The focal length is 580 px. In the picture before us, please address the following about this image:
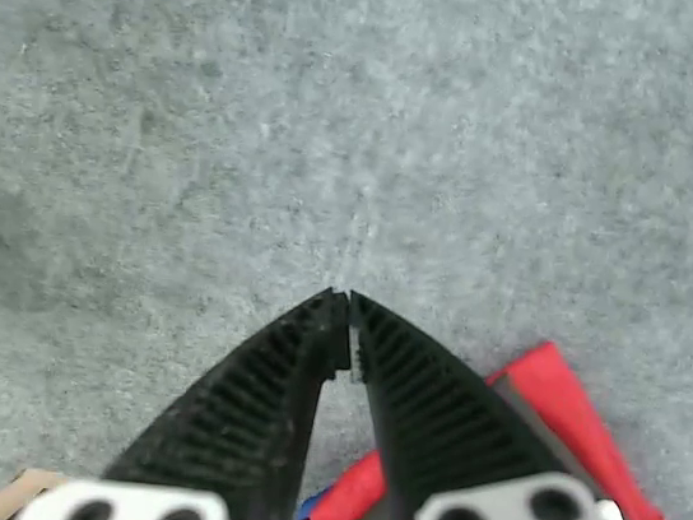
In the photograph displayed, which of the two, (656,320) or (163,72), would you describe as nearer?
(163,72)

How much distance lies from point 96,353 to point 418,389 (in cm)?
21.8

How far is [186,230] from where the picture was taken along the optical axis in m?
0.263

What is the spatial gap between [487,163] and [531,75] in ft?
0.140

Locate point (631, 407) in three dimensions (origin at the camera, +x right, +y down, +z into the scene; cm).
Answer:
(15.1, 7.8, 30.6)

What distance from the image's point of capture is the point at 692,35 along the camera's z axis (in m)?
0.253

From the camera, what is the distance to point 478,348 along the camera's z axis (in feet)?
0.949

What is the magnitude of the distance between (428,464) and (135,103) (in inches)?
8.35

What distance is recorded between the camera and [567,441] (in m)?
0.289

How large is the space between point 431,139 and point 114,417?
0.660 ft

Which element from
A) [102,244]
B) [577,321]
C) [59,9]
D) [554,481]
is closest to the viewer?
[554,481]

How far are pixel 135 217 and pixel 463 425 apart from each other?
20.6cm

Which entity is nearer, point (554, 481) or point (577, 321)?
point (554, 481)

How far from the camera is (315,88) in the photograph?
0.814 ft

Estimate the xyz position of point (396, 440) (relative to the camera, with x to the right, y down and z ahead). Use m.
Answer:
(0.008, 0.029, 0.094)

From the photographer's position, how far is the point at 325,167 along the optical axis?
0.847 ft

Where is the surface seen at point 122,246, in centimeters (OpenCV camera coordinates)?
(-10.0, -0.6, 26.3)

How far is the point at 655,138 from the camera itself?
26.4 centimetres

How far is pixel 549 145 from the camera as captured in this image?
0.261 metres

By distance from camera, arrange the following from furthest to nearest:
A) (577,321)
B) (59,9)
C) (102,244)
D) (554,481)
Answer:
1. (577,321)
2. (102,244)
3. (59,9)
4. (554,481)

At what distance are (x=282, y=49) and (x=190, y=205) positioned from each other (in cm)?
7.9

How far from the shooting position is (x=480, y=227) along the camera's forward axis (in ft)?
0.886

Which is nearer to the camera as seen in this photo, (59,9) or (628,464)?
(59,9)
